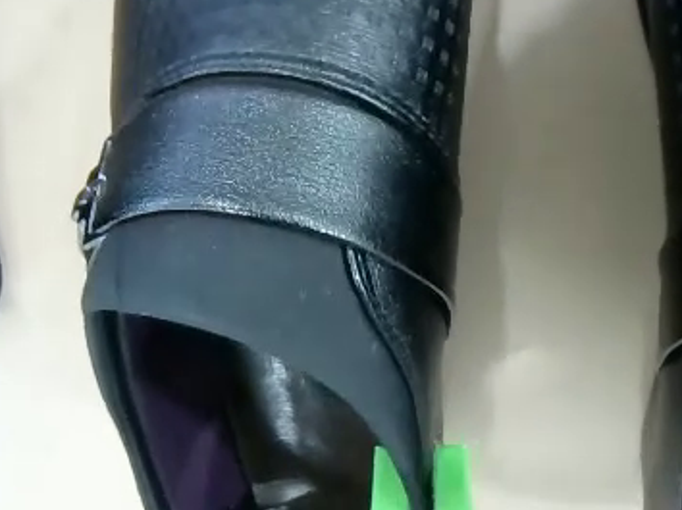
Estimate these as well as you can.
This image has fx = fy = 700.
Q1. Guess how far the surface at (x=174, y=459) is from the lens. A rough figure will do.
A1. Looks like 14 cm.

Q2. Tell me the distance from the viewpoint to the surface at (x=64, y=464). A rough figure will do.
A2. Maybe 28 cm.

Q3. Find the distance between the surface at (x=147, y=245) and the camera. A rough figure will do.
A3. That's 11 cm.

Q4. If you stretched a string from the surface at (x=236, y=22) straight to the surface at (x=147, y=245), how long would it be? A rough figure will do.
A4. About 4 cm apart.

